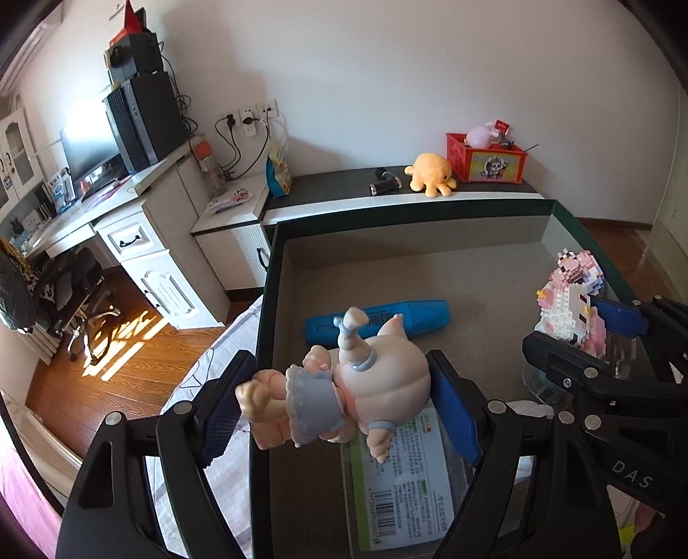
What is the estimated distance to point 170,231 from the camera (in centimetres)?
79.1

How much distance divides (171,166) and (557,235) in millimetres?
1106

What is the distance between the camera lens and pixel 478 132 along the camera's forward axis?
0.861 metres

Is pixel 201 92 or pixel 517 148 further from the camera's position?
pixel 517 148

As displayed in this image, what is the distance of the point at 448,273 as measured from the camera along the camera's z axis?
0.712 feet

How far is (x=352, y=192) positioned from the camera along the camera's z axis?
0.967m

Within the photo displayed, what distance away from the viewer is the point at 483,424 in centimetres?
6.3

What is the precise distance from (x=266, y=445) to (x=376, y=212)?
0.592 ft

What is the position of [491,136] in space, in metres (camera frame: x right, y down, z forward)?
(0.642, -0.610, 0.847)

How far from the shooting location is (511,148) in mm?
894

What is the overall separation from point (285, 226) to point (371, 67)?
3.401 feet

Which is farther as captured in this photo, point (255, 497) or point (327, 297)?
point (327, 297)

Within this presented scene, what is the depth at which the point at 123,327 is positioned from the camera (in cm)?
118.6

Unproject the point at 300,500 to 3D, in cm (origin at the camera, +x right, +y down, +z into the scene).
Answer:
(-1.8, 10.7, 9.7)

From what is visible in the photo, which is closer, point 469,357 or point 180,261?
point 469,357

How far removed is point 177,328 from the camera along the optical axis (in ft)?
3.673

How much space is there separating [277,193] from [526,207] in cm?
96.6

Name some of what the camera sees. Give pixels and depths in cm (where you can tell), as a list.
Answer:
- blue highlighter [379, 321]
- labelled packet [400, 482]: 9.4 cm
- pink pig doll [345, 388]: 8.7 cm
- dark-rimmed box [264, 326]: 14.5 cm
- low cabinet [400, 202]
